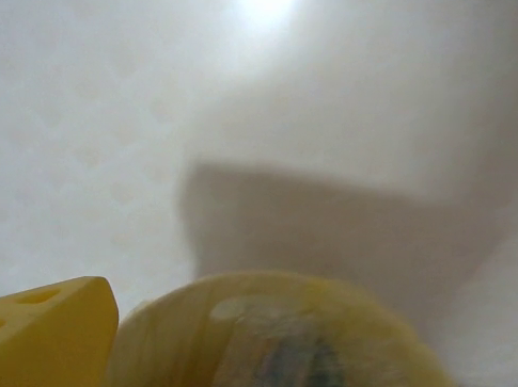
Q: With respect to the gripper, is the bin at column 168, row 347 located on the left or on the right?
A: left
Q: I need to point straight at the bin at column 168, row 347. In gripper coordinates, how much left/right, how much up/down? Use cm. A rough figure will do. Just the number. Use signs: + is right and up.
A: [-12, -19]
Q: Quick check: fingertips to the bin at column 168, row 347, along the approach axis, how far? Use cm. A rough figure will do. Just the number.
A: 14
